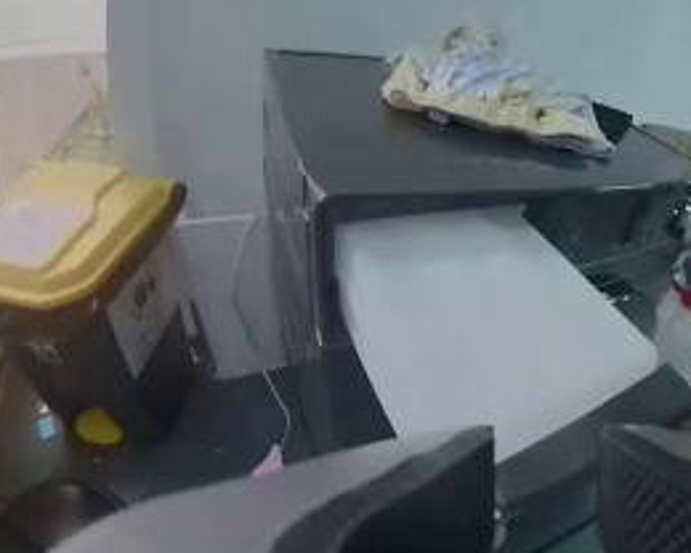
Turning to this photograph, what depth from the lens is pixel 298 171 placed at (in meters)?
0.321

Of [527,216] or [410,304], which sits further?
[527,216]

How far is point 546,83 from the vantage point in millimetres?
484

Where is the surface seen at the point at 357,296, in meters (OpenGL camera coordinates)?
(0.008, -0.014, -0.296)

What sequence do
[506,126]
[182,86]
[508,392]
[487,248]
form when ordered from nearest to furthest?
[508,392]
[487,248]
[506,126]
[182,86]

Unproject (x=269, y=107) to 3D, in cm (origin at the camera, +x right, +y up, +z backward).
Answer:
(-11.0, 21.6, -53.8)

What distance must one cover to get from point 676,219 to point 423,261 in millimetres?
397

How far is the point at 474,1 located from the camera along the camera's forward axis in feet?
2.772

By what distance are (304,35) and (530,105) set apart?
634 millimetres

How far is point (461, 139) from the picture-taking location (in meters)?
0.389

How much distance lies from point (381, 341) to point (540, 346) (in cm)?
10.2

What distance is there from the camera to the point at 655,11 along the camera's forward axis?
35.22 inches

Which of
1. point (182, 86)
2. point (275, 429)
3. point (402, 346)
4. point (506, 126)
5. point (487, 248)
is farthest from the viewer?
point (275, 429)

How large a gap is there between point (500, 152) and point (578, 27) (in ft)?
3.181

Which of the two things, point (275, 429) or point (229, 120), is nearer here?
point (229, 120)

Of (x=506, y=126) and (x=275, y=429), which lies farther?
(x=275, y=429)

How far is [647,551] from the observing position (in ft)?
0.204

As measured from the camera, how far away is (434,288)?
0.902 feet

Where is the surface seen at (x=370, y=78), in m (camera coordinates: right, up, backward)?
(0.019, 0.279, -0.551)

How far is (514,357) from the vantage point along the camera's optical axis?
22.9 centimetres

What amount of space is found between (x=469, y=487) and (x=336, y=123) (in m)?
0.366

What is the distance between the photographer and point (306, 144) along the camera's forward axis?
1.136 ft

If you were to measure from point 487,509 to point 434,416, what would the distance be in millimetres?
124
